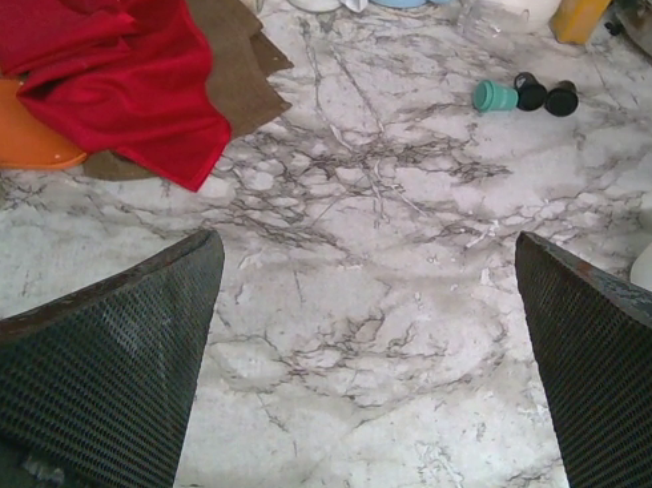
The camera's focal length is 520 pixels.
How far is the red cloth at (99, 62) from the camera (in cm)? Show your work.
Real size: about 15.4 cm
Opposite edges: (28, 76), (207, 42)
Size in the image = sqrt((207 - 28)^2 + (76 - 42)^2) = 182 px
Depth = focal length * real size / size in the image = 520 * 15.4 / 182 = 44.0 cm
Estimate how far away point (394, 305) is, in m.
0.428
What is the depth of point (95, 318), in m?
0.085
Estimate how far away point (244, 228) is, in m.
0.449
